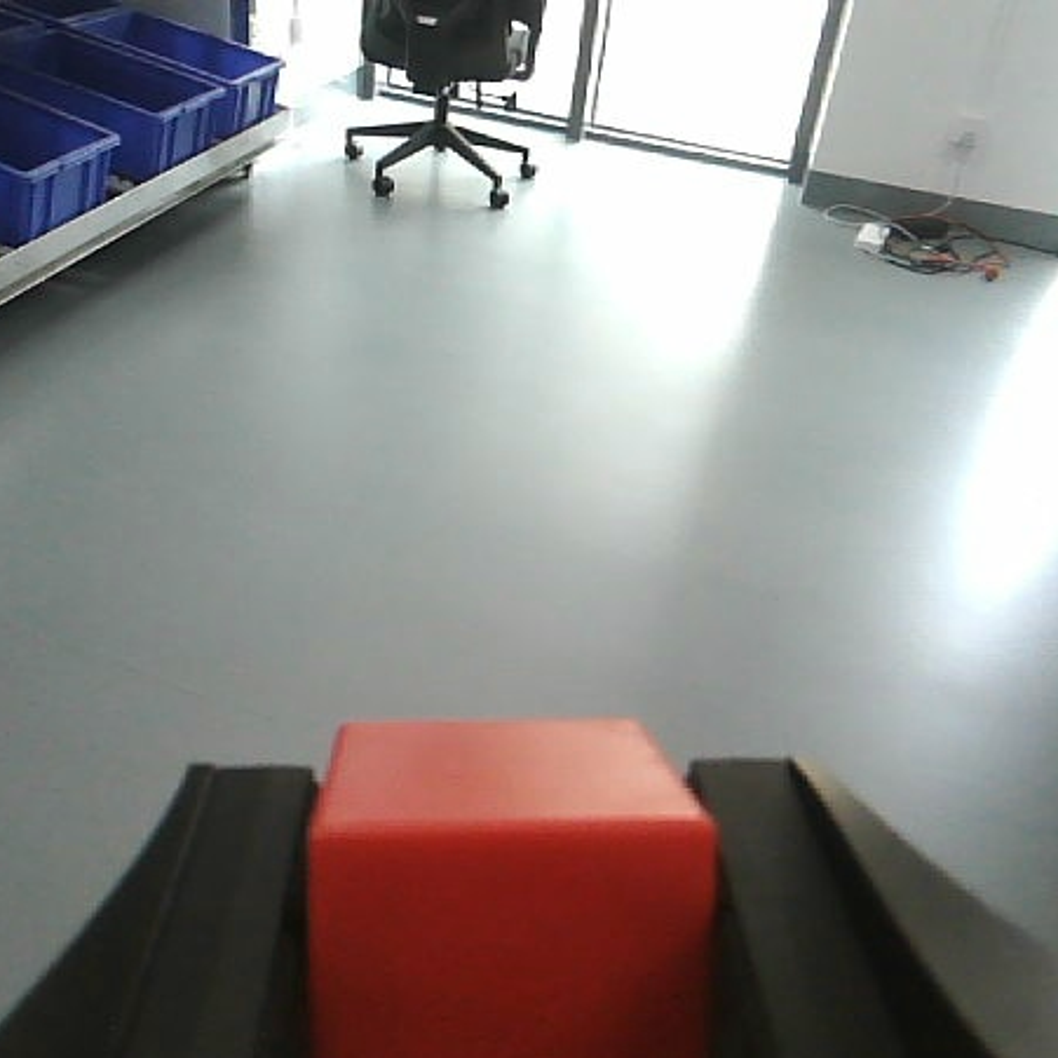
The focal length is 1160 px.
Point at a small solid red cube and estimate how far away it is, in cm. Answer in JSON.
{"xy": [514, 873], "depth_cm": 9.2}
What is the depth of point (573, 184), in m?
3.86
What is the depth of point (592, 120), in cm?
429.3
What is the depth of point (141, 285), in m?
2.76
